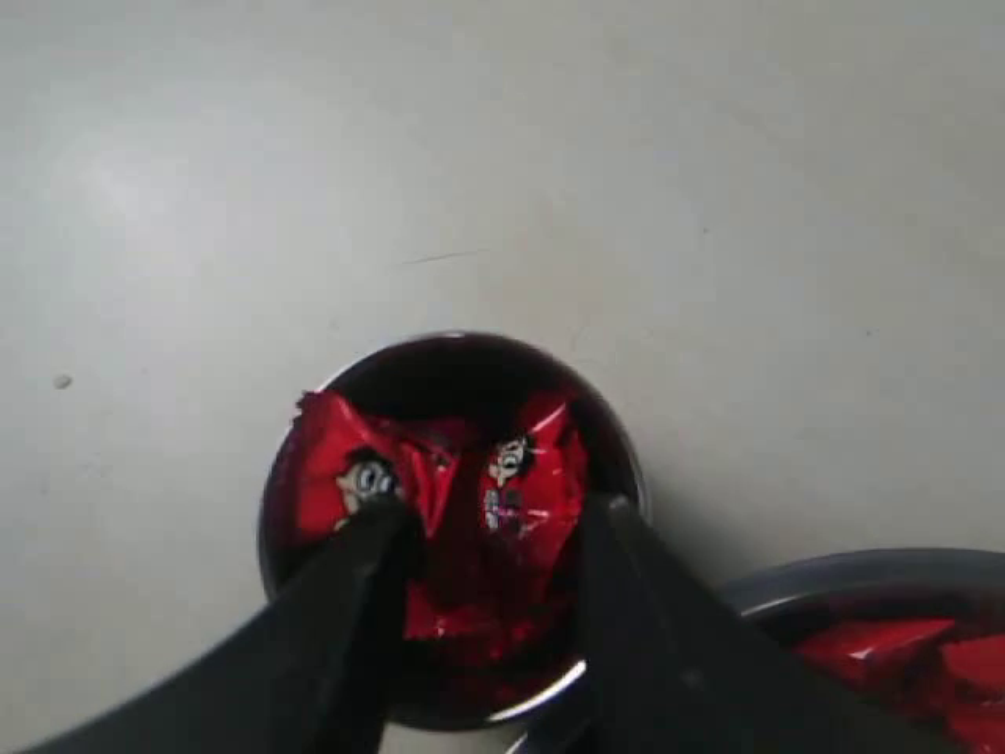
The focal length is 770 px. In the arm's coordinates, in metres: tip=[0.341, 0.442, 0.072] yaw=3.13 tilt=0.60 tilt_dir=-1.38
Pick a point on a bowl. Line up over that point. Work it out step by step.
Bowl: at (476, 376)
Where the gripper would land: (508, 547)
Offset right in the picture ≈ -0.007 m
Offset up in the picture ≈ 0.032 m
Picture right, in the arm's axes = (cos(yaw), sin(yaw)) = (cos(3.13), sin(3.13)) = (-1.000, 0.012)
Picture up, in the arm's axes = (-sin(yaw), cos(yaw)) = (-0.012, -1.000)
Move = offset right × picture right + offset up × picture up = -0.007 × (-1.000, 0.012) + 0.032 × (-0.012, -1.000) = (0.007, -0.032) m
Goal = tip + move = (0.341, 0.442) + (0.007, -0.032) = (0.348, 0.410) m
Length of the move = √(0.007² + (-0.032)²) = 0.033 m
Already lined up (within 0.02 m)? 0.033 ≥ 0.02, so no
